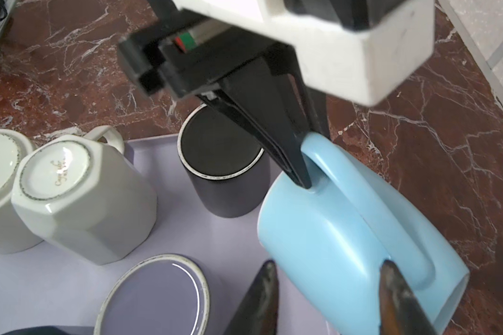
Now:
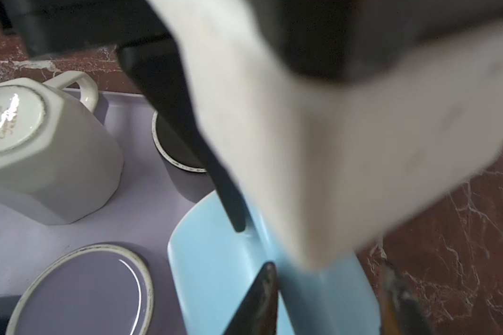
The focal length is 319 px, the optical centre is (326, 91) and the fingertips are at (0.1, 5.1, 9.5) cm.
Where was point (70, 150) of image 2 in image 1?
[114, 188]
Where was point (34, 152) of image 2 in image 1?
[87, 190]
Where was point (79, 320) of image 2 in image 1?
[150, 319]
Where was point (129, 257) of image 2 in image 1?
[181, 260]
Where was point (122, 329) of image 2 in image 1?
[187, 318]
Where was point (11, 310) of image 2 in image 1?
[93, 325]
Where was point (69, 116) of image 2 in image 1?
[108, 158]
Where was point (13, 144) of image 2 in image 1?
[69, 186]
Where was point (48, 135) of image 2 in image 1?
[96, 174]
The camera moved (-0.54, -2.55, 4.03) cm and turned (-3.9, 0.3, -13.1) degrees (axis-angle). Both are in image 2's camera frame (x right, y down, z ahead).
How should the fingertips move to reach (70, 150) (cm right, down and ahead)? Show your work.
Match in image 1: (114, 188)
Lens distortion: small, but non-square pixels can throw off triangulation
Depth ≈ 22.4 cm
Right of the camera ≈ -17.9 cm
Down from the camera ≈ 3.9 cm
Offset = (right, down, depth) - fingertips = (-17.9, 3.9, 22.4) - (0.1, 5.1, 9.5) = (-18.0, -1.2, 12.9) cm
Is that point where the fingertips would close? no
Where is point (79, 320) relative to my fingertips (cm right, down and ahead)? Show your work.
Match in image 1: (150, 319)
Lens distortion: small
With the camera's turn undone = (150, 319) rotated by (3.9, -0.3, 13.1) degrees = (112, 245)
Parallax in y = 245 - 320 = -75 px
Pixels from centre = 245 - 91 = 154 px
Depth = (focal length × move down - pixels from centre × move ahead) / parallax = (319 × (-2.55) - 154 × 4.03) / (-75) = (-813.45 - 620.62) / (-75) = -1434.07 / (-75) = 19.1 cm
Right of the camera ≈ -14.8 cm
Down from the camera ≈ 12.8 cm
Offset = (right, down, depth) - fingertips = (-14.8, 12.8, 19.1) - (0.1, 5.1, 9.5) = (-14.9, 7.7, 9.6) cm
Is that point where the fingertips would close? no
